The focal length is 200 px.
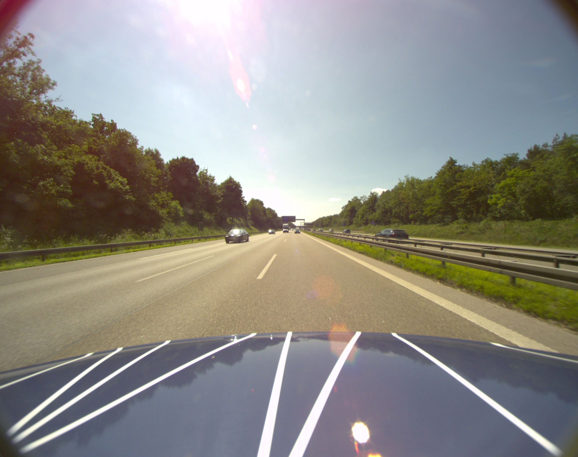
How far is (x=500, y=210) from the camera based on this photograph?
31759mm

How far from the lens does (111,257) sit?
1394 cm

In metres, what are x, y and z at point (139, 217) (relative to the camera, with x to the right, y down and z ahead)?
(-18.79, -1.64, 25.39)

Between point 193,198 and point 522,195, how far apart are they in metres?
56.3

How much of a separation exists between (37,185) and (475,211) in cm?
5811

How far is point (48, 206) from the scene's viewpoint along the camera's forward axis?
1666 cm

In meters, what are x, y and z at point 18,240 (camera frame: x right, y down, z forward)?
(-17.22, 0.62, 12.86)

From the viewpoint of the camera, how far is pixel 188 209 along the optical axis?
41.9 metres

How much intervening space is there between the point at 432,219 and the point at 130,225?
56.3 meters

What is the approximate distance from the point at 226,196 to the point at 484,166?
187 ft

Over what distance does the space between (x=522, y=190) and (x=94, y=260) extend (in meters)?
45.5

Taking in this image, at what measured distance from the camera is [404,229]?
4965cm

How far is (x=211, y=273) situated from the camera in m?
7.97

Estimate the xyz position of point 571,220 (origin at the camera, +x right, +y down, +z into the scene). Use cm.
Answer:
(3130, -116, 2258)

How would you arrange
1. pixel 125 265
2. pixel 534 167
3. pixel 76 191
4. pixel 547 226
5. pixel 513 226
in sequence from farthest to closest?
pixel 534 167, pixel 513 226, pixel 547 226, pixel 76 191, pixel 125 265

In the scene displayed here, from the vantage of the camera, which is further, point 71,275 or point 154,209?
point 154,209

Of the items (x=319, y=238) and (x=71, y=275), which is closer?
(x=71, y=275)

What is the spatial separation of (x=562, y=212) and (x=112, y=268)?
4418 centimetres

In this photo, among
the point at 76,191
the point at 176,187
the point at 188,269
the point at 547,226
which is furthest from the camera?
the point at 176,187

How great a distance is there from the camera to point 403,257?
9247 millimetres

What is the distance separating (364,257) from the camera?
10.4 m

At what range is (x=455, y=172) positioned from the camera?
4038 centimetres

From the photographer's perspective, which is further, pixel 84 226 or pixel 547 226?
pixel 547 226
